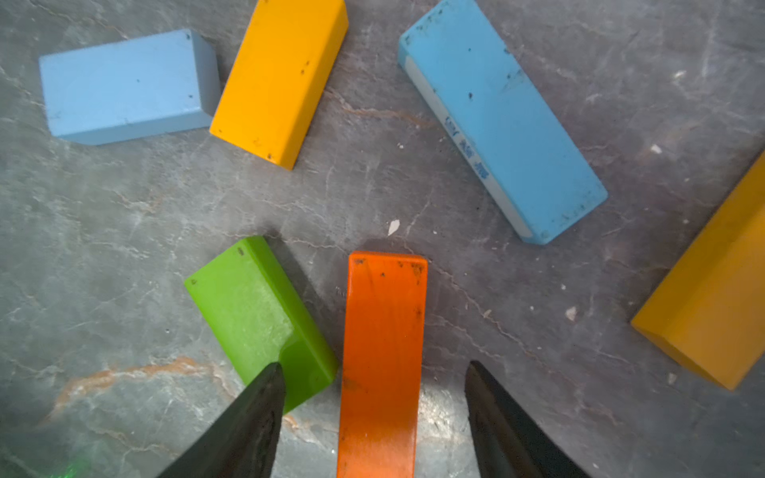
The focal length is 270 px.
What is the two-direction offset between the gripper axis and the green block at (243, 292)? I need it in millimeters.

left 51 millimeters; up 24 millimeters

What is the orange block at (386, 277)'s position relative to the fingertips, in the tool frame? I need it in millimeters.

right 3 millimeters; up 30 millimeters; forward 18 millimeters

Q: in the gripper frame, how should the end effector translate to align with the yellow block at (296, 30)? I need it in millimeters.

left 30 millimeters; up 105 millimeters

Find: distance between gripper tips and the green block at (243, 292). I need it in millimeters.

59 millimeters

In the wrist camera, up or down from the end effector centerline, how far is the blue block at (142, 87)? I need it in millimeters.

up 88 millimeters

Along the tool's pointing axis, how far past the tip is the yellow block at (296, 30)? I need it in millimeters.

54 millimeters

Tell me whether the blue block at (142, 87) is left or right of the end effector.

left

